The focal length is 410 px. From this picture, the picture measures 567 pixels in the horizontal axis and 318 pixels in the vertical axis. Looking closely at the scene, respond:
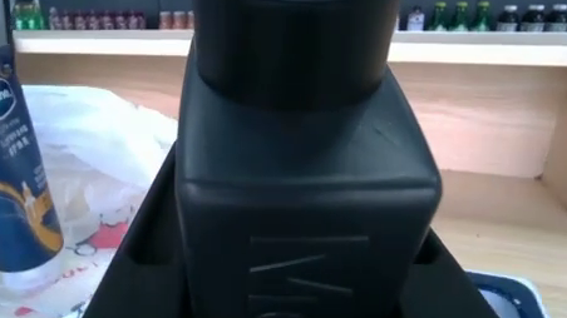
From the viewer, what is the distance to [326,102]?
0.210 feet

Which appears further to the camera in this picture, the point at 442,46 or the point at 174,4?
the point at 174,4

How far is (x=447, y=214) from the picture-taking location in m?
0.470

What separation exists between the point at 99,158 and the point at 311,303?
1.227 ft

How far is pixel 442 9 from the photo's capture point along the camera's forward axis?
5.623ft

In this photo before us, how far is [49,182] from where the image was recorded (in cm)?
36.7

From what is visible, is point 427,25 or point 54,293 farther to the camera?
point 427,25

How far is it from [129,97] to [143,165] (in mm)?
274

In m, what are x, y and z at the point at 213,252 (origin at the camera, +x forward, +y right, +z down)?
(0.059, -0.010, 0.014)

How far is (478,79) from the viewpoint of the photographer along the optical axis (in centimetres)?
53.0

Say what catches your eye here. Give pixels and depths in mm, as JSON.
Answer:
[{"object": "blue tube", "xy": [9, 165], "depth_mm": 283}, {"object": "scanner", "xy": [523, 303], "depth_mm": 247}]

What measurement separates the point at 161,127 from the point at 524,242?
0.374 m

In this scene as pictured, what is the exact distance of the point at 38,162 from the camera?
0.321 m

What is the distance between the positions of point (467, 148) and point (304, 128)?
55.6cm

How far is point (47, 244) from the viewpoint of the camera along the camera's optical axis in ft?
1.043

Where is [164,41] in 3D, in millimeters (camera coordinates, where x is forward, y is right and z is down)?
(482, -144, -142)

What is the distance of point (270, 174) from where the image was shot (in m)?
0.056

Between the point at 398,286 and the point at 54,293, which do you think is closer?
the point at 398,286
